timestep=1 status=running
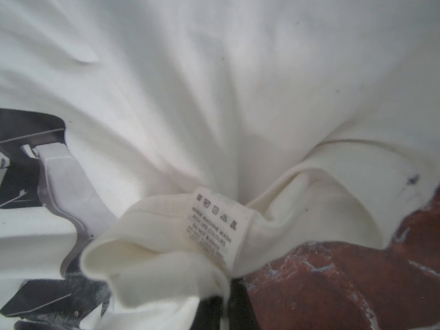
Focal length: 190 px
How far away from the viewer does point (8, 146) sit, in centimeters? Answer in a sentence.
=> It's roughly 11.2 cm from the lens.
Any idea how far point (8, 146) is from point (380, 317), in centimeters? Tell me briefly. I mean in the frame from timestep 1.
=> About 24.3 cm, straight-line.
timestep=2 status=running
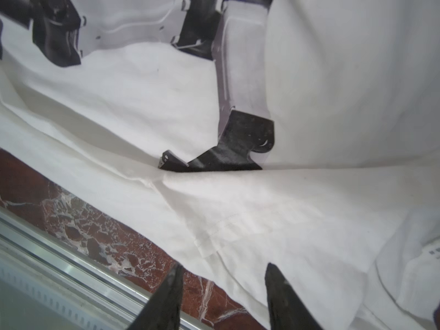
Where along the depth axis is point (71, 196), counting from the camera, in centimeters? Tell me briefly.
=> Depth: 21.7 cm.
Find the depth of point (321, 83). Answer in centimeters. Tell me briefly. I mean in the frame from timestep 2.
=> 13.1 cm, roughly.
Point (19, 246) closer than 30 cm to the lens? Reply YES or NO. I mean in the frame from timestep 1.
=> YES
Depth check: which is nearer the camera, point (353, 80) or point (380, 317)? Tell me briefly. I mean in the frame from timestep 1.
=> point (353, 80)
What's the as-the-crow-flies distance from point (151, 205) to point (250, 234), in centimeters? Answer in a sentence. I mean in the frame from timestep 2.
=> They're about 10.2 cm apart.
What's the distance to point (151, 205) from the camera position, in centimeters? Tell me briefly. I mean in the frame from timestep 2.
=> Close to 19.1 cm.
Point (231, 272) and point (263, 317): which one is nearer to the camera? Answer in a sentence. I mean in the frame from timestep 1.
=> That would be point (231, 272).
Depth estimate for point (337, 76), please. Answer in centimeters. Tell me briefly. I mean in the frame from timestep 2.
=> Maybe 12.8 cm.
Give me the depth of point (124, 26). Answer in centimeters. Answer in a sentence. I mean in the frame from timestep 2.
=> Point (124, 26) sits about 15.0 cm away.
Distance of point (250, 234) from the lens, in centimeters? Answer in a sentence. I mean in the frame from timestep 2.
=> It's 17.8 cm away.
